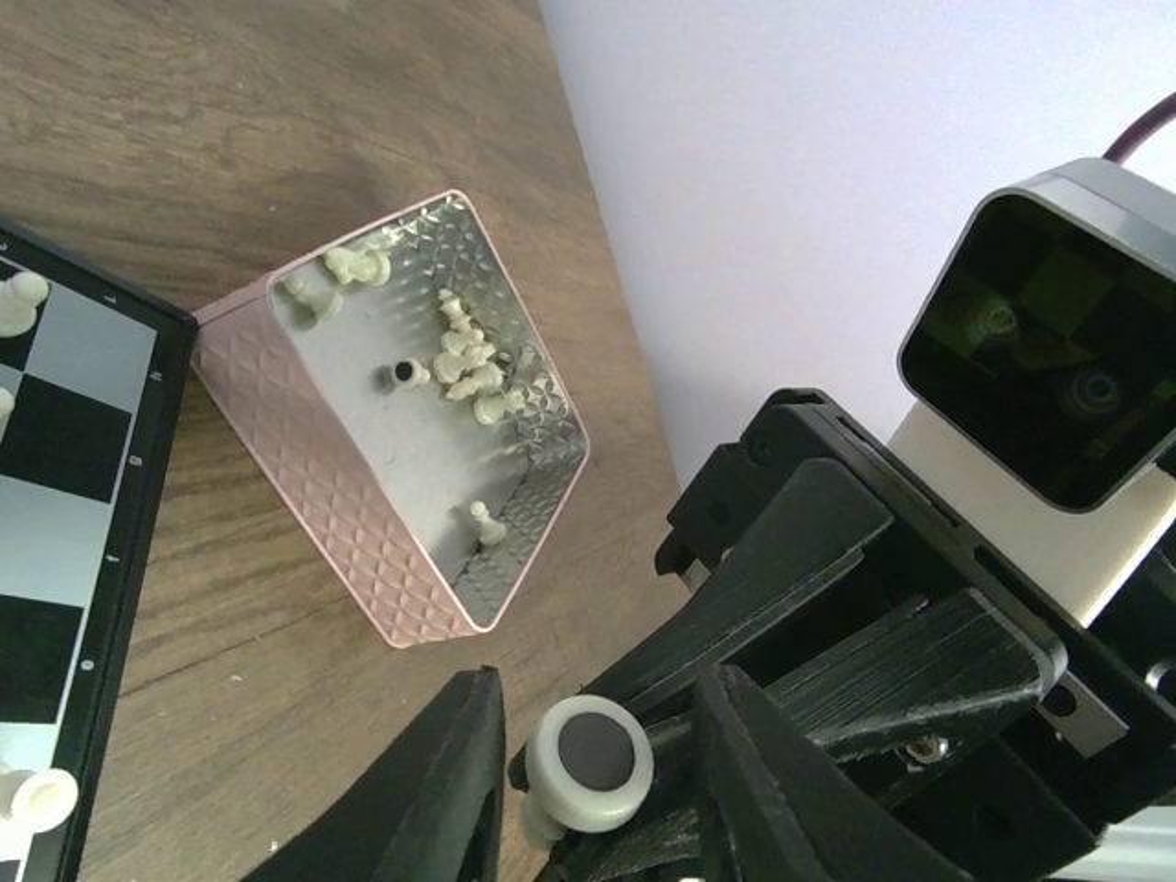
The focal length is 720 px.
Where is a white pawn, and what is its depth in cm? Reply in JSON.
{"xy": [491, 408], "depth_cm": 42.5}
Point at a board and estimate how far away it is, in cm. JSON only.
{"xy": [96, 375], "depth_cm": 22.4}
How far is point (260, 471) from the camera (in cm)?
28.8
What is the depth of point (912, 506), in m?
0.139
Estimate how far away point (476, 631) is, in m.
0.306
